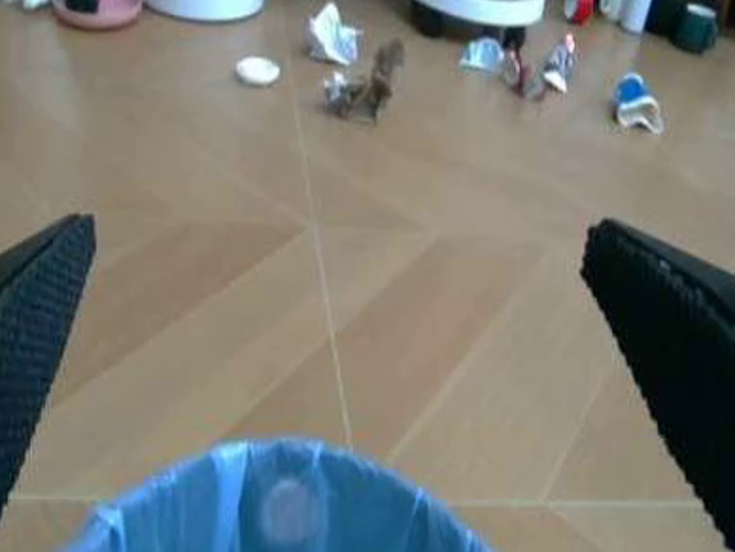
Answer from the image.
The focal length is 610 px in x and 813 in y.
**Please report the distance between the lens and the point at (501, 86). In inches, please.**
roughly 57.8 in

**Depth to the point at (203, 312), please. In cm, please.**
roughly 75.1 cm

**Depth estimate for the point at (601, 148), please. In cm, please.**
roughly 132.3 cm

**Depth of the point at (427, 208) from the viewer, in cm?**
roughly 102.8 cm

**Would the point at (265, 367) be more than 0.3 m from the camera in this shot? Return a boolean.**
true

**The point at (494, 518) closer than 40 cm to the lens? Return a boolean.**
false

